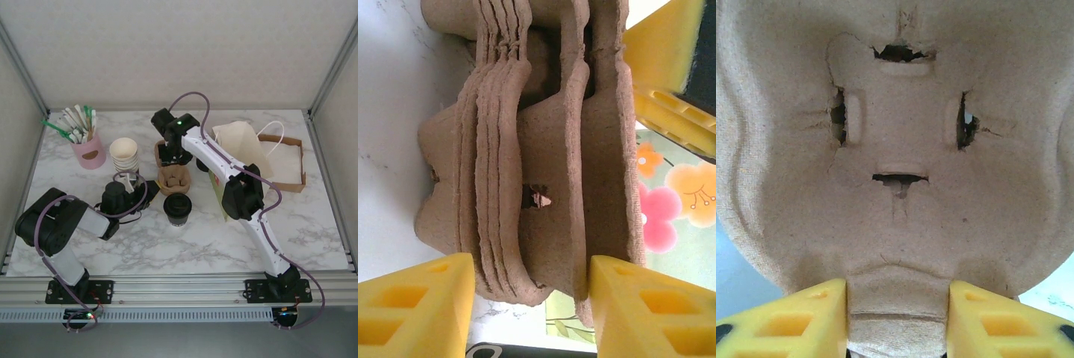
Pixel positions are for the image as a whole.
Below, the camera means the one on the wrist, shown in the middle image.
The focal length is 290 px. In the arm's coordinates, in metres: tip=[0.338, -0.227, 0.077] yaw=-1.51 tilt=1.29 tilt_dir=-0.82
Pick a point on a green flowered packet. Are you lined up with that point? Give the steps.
Green flowered packet: pixel (680, 216)
Spot straight below the gripper: (533, 269)
Gap right in the picture ≈ 0.186 m
Gap up in the picture ≈ 0.019 m
Picture right, in the arm's axes = (cos(yaw), sin(yaw)) = (cos(-1.51), sin(-1.51)) = (0.061, -0.998)
Picture up, in the arm's axes = (-sin(yaw), cos(yaw)) = (0.998, 0.061)
Move = gap right × picture right + gap up × picture up = 0.186 × (0.061, -0.998) + 0.019 × (0.998, 0.061) = (0.030, -0.184) m
New position = tip + move = (0.338, -0.227) + (0.030, -0.184) = (0.368, -0.411) m
Length of the move = √(0.030² + (-0.184)²) = 0.186 m
Lined up (within 0.02 m)? 0.186 ≥ 0.02, so no
